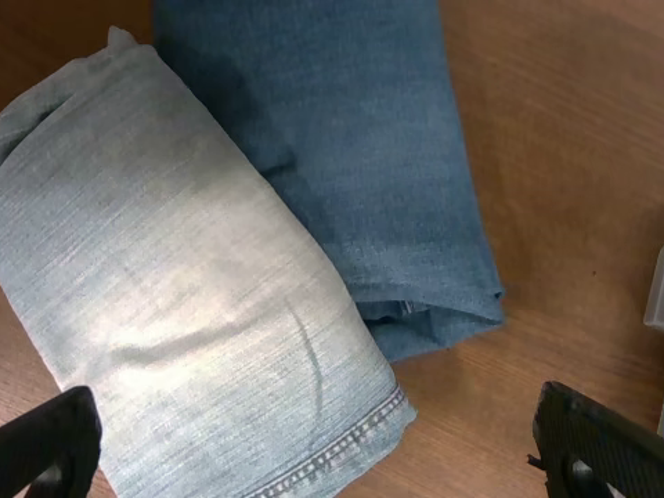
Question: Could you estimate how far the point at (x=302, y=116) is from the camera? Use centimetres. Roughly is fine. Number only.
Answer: 26

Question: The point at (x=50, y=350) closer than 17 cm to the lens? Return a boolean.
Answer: False

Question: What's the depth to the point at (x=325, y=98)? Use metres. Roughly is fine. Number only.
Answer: 0.26

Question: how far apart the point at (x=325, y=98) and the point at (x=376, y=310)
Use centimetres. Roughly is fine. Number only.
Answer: 13

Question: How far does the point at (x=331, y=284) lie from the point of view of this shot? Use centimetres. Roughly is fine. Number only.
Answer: 22

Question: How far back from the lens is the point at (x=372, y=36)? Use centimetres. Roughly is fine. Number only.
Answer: 27

